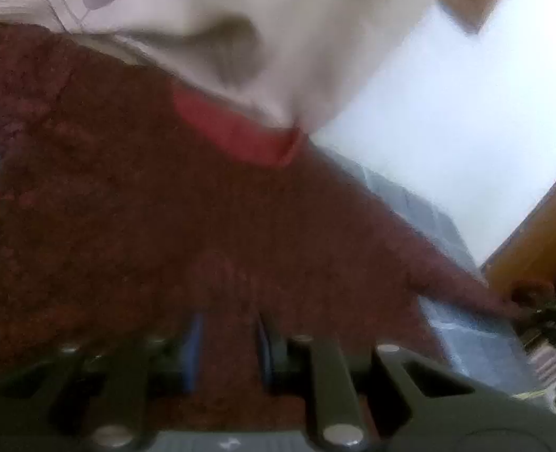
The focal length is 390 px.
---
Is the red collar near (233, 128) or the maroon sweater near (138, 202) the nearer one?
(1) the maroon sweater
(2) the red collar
(1) the maroon sweater
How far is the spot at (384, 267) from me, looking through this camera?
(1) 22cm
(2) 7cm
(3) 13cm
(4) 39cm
(4) 39cm
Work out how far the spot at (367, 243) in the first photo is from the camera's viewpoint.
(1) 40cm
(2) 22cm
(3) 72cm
(1) 40cm
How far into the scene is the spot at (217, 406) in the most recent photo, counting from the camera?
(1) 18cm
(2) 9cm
(1) 18cm
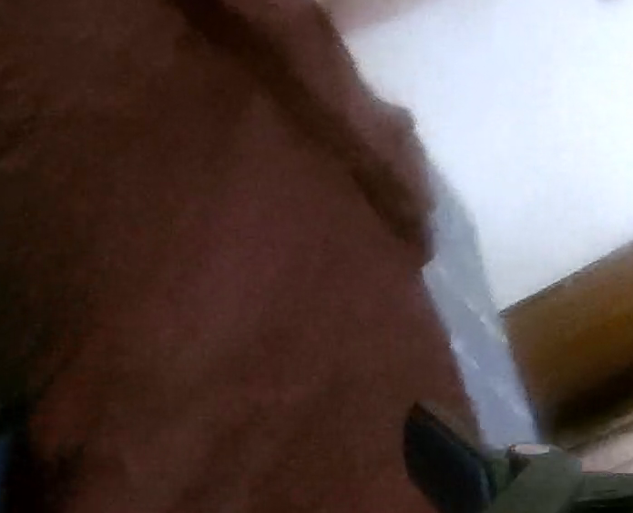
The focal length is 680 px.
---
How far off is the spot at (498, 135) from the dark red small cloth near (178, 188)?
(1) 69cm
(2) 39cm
(1) 69cm
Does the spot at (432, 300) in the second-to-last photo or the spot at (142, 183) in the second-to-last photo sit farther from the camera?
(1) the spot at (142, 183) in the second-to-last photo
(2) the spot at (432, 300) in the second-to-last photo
(2) the spot at (432, 300) in the second-to-last photo
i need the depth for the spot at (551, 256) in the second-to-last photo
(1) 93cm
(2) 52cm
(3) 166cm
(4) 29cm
(1) 93cm
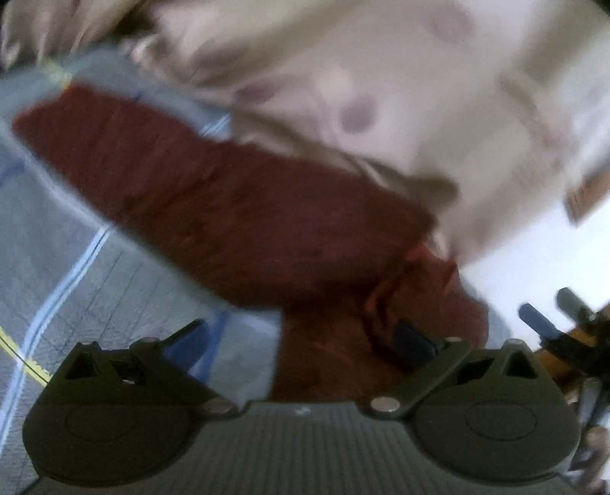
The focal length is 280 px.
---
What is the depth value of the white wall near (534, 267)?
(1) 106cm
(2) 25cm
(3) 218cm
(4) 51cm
(4) 51cm
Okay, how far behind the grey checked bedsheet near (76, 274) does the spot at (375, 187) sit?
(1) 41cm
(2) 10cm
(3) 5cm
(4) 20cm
(2) 10cm
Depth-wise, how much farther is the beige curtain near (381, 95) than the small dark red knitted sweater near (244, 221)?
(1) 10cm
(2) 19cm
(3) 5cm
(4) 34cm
(2) 19cm
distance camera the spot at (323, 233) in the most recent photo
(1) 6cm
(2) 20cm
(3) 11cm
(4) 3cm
(2) 20cm
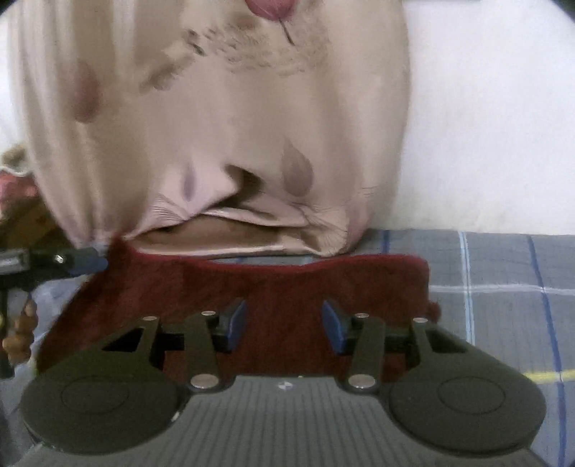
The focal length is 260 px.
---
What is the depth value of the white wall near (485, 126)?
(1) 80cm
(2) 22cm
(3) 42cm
(2) 22cm
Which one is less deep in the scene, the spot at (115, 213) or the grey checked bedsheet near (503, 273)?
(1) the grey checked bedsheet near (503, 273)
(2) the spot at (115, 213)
(1) the grey checked bedsheet near (503, 273)
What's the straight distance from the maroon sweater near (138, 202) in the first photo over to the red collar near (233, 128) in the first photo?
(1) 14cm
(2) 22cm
(2) 22cm
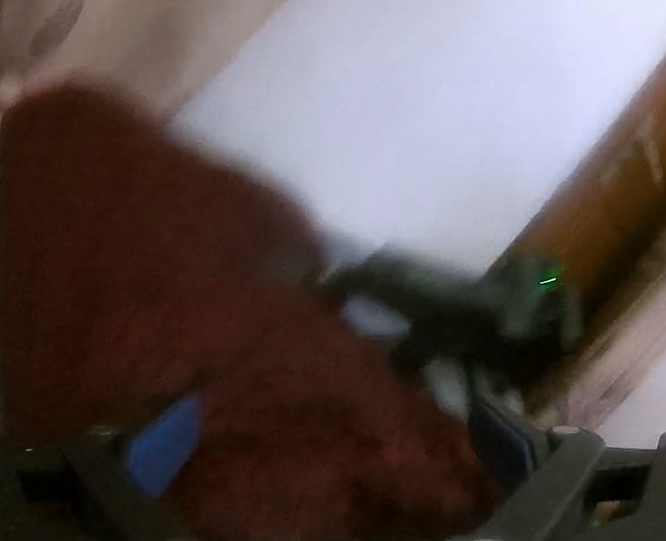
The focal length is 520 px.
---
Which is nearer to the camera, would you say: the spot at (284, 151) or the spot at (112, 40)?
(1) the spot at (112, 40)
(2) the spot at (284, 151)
(1) the spot at (112, 40)
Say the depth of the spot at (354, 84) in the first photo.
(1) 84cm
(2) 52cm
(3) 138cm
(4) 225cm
(2) 52cm
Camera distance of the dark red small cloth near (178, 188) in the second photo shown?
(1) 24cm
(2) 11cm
(1) 24cm
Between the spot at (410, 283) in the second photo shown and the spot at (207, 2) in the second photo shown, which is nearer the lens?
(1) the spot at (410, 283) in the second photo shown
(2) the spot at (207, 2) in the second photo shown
(2) the spot at (207, 2) in the second photo shown
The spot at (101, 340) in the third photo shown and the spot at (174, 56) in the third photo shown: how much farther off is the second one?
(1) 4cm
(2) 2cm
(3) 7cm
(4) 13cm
(4) 13cm
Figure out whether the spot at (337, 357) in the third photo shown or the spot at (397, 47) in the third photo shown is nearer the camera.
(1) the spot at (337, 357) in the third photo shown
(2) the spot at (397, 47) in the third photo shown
(1) the spot at (337, 357) in the third photo shown
